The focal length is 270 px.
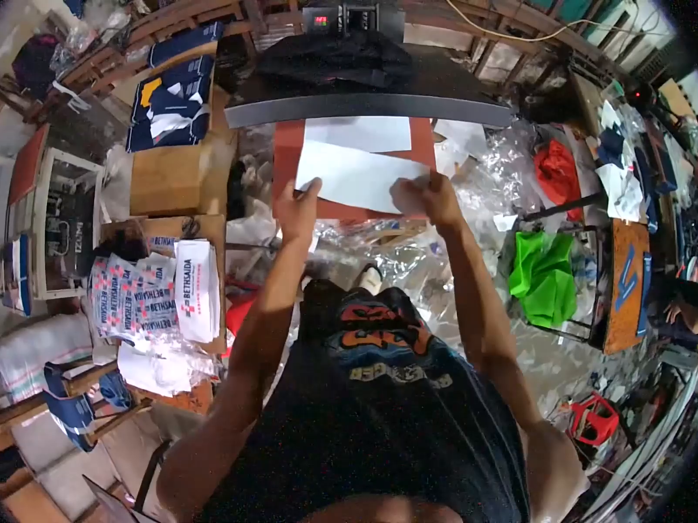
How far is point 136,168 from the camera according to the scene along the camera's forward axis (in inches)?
31.25

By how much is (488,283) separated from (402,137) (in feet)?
1.30

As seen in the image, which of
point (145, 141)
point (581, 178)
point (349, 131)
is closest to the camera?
point (349, 131)

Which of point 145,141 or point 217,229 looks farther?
point 145,141

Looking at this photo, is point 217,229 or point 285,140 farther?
point 217,229

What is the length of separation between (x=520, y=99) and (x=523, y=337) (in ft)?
5.22

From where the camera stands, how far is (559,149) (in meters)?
1.08

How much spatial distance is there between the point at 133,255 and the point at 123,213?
115.2 cm

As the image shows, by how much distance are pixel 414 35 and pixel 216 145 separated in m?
1.50

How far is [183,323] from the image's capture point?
0.63 metres

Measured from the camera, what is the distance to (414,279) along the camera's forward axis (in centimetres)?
141.6

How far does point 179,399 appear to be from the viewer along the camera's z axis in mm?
675

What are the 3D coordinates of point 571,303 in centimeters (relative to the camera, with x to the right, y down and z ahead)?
(143.7, 27.7, 126.4)

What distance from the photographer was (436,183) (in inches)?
17.60

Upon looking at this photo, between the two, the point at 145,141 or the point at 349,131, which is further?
the point at 145,141

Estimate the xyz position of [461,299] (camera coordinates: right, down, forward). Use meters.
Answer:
(0.190, 0.064, 0.422)

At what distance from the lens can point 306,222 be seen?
0.46 m

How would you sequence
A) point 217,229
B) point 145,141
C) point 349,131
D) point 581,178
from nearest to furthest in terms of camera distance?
point 349,131 → point 217,229 → point 145,141 → point 581,178

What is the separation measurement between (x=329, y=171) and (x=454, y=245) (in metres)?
0.26

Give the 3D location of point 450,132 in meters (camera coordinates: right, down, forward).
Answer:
(0.613, -0.755, 1.374)

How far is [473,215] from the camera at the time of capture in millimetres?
1415

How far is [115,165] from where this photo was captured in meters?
1.29

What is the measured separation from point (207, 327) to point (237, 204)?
817mm
